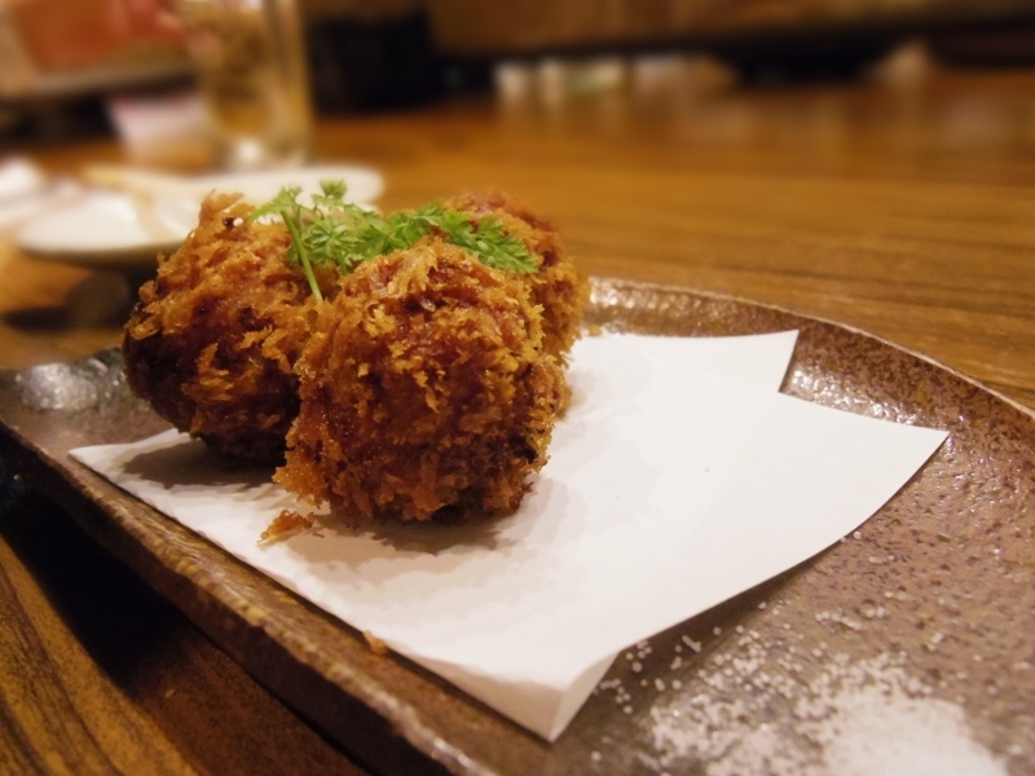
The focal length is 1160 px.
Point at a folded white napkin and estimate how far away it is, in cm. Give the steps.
Position in the image: (584, 527)
Endpoints: (86, 462), (939, 442)
Size in pixels = √((939 - 86)² + (462 - 442)²) = 853 px
Physical size ≈ 14.0 cm
Distance = focal length × physical size / size in pixels = 1160 × 14.0 / 853 = 19.0 cm
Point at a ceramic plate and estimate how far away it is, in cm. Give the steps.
Position in the image: (162, 215)
Endpoints: (20, 246), (374, 171)
Size in pixels = √((374 - 20)² + (246 - 171)²) = 362 px
Physical size ≈ 10.6 cm
Distance = focal length × physical size / size in pixels = 1160 × 10.6 / 362 = 34.0 cm
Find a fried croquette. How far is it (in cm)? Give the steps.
Position in the image: (422, 389)
Endpoints: (337, 506), (510, 276)
Size in pixels = √((510 - 337)² + (506 - 276)²) = 288 px
Physical size ≈ 4.6 cm
Distance = focal length × physical size / size in pixels = 1160 × 4.6 / 288 = 18.5 cm
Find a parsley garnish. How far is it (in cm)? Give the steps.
Position in the image: (383, 233)
Endpoints: (251, 215), (531, 254)
Size in pixels = √((531 - 251)² + (254 - 215)²) = 283 px
Physical size ≈ 5.1 cm
Distance = focal length × physical size / size in pixels = 1160 × 5.1 / 283 = 20.9 cm
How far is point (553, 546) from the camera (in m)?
0.187
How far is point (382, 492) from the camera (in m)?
0.186
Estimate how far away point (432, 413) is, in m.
0.181
